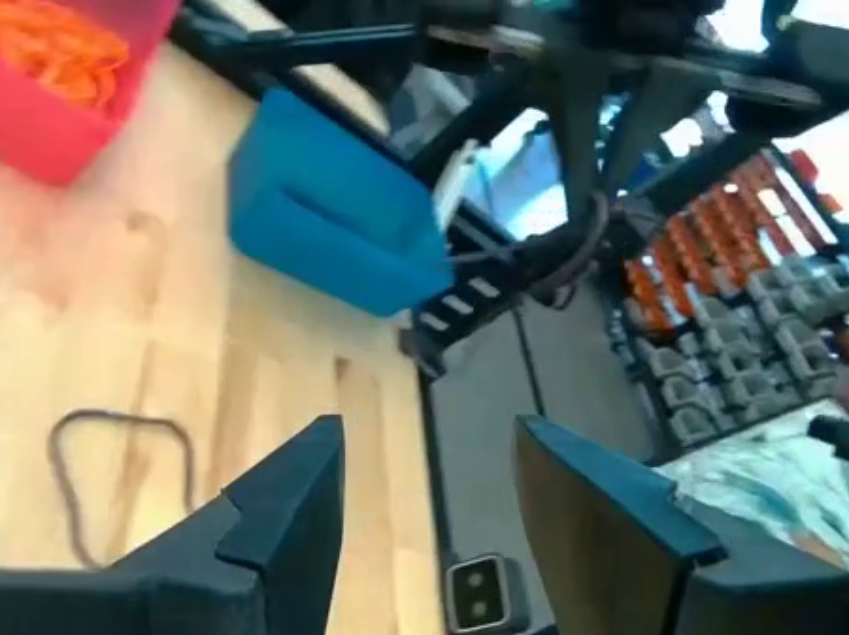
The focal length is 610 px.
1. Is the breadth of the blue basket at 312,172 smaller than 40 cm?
Yes
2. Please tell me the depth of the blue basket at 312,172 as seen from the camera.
Approx. 534 mm
